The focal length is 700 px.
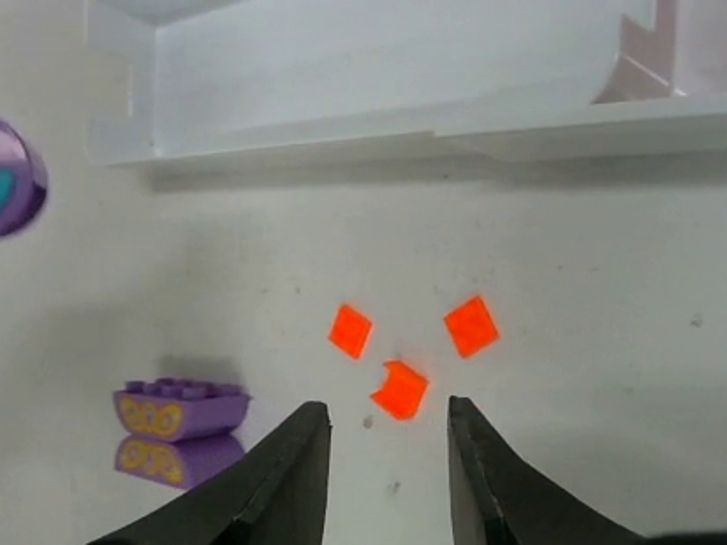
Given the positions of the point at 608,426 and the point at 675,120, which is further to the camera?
the point at 608,426

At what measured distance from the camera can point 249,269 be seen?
316mm

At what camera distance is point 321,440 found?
0.133 meters

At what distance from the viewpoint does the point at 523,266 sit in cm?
22.3

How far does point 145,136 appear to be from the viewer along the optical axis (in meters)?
0.361

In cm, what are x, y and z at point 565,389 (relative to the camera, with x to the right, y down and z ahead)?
(6.3, 3.7, 21.2)

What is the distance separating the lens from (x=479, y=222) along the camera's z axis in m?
0.235

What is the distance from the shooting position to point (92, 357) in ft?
1.344

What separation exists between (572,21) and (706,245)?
0.257ft

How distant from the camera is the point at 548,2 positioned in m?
0.215

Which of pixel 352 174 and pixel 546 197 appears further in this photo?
pixel 352 174

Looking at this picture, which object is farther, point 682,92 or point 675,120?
point 682,92

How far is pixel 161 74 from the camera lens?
14.19 inches

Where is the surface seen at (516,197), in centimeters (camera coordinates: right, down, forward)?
(5.0, -2.4, 22.6)

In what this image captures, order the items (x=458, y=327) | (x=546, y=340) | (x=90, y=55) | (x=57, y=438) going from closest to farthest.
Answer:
(x=546, y=340) → (x=458, y=327) → (x=90, y=55) → (x=57, y=438)

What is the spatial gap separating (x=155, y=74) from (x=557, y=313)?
0.812 feet

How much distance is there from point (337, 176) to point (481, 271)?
7.8 cm

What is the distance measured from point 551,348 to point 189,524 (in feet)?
0.512

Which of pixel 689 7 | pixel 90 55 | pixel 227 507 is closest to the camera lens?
pixel 227 507

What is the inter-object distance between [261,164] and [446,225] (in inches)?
3.65

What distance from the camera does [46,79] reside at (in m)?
0.450

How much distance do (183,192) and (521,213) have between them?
18.8cm

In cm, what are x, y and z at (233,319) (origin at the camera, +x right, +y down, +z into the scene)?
(-5.9, 2.2, 32.3)
